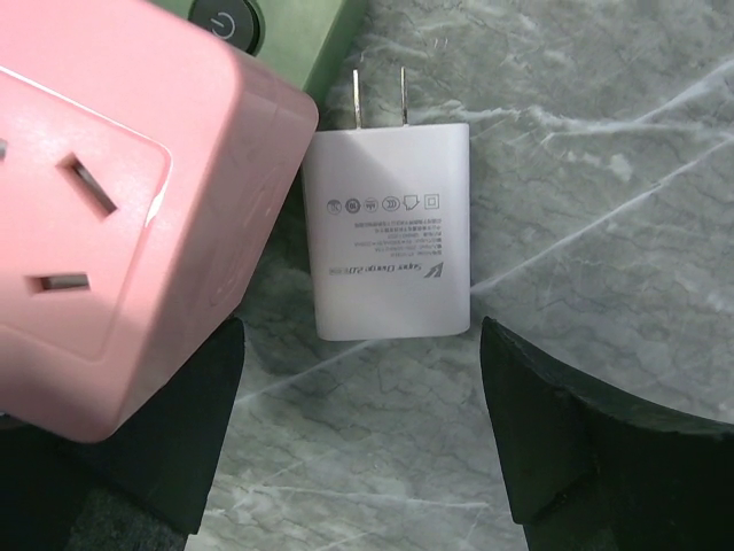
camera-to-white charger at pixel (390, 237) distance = 12 cm
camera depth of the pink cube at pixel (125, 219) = 6 cm
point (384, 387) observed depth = 16 cm
